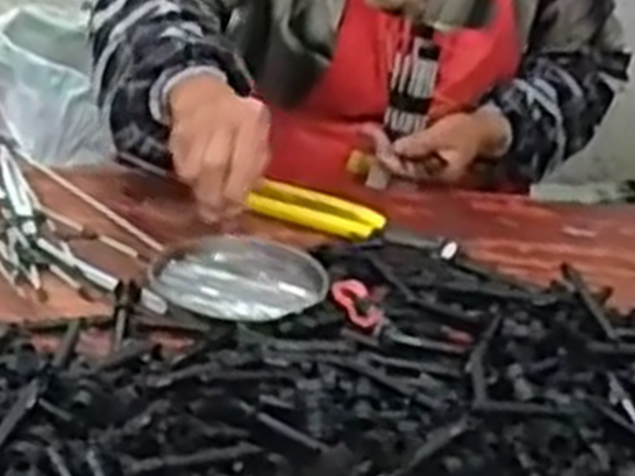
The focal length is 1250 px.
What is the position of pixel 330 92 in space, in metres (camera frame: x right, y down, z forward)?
(0.014, -0.164, 1.426)

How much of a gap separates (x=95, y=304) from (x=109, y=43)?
352mm

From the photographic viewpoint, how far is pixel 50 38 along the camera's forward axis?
1926 mm

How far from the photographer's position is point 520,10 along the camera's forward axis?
4.841ft

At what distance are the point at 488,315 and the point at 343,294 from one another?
11.1 centimetres

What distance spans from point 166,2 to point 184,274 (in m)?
0.336

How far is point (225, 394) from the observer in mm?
810

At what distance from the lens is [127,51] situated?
1177 millimetres

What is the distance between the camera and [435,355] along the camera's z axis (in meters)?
0.910

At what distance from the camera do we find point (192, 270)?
39.41 inches

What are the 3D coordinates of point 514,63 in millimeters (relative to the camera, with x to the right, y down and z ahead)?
(227, -202, 1476)

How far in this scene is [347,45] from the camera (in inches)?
55.83

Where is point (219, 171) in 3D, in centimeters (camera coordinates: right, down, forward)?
(-7.7, -5.2, 97.3)

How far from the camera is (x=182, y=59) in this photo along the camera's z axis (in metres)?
1.096

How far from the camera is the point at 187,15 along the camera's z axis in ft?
3.885
